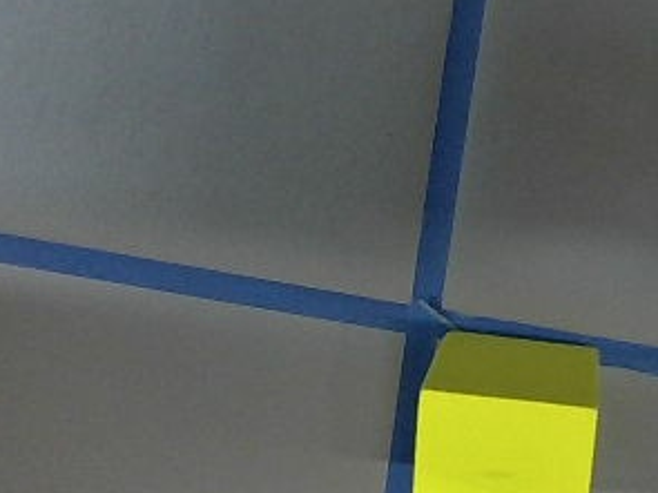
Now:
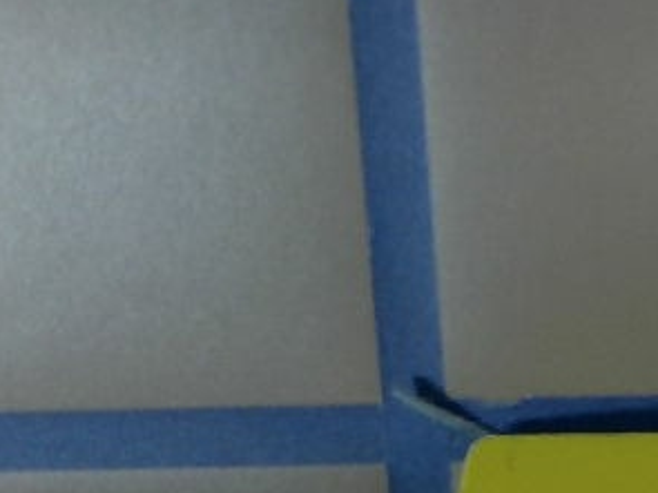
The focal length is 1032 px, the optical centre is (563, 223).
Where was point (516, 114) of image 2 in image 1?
[509, 162]
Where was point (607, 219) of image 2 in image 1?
[549, 219]
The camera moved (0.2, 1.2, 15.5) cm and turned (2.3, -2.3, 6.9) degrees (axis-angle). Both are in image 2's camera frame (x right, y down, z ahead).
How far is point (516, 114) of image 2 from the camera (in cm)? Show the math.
Match in image 1: (509, 162)
Lens distortion: small
Without the rotation = (509, 162) rotated by (-2.3, 2.3, -6.9) degrees = (546, 208)
Disparity in y = 208 - 114 = 94 px
Pixels from centre = 208 - 223 = -15 px
Depth = (focal length * move down - pixels from centre * move ahead) / disparity = (1032 * 1.2 - (-15) * 15.5) / 94 = (1238.4 - (-232.5)) / 94 = 1470.9 / 94 = 15.6 cm
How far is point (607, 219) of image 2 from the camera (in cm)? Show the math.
Match in image 1: (549, 219)
Lens distortion: small
Without the rotation = (549, 219) rotated by (-2.3, 2.3, -6.9) degrees = (592, 260)
Disparity in y = 260 - 219 = 41 px
Pixels from centre = 260 - 223 = 37 px
Depth = (focal length * move down - pixels from centre * move ahead) / disparity = (1032 * 1.2 - 37 * 15.5) / 41 = (1238.4 - 573.5) / 41 = 664.9 / 41 = 16.2 cm
